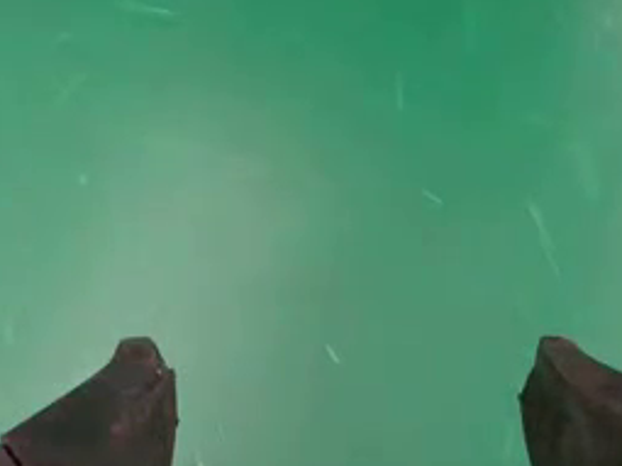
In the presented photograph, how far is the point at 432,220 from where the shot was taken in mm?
203

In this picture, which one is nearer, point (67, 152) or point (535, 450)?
point (535, 450)

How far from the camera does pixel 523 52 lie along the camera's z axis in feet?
0.779

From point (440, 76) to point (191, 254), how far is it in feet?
0.299

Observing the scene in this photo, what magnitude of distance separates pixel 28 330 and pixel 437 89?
0.128 metres

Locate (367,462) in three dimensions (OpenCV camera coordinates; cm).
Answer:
(1.2, 4.9, 16.9)

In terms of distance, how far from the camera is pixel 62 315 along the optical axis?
176 millimetres

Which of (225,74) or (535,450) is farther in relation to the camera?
(225,74)

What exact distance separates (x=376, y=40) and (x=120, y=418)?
17.5cm

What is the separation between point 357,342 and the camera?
183mm

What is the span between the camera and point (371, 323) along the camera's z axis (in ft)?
0.609

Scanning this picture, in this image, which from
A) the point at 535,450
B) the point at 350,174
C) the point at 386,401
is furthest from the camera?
the point at 350,174

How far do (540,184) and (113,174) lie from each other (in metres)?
0.112

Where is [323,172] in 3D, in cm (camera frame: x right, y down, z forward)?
(0.3, -1.6, 20.6)

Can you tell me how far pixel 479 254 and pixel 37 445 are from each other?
145mm

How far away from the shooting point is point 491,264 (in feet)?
0.651

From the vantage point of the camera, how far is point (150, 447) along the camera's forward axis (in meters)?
0.088

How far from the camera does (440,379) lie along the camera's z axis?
0.181m

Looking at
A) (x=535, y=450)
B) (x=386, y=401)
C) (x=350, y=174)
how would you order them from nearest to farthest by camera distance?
(x=535, y=450) < (x=386, y=401) < (x=350, y=174)

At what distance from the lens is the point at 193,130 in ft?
0.679

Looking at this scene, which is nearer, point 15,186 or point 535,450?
point 535,450

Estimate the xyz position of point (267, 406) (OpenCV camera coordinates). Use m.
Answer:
(-0.010, 0.038, 0.172)

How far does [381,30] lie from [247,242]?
8.3 centimetres
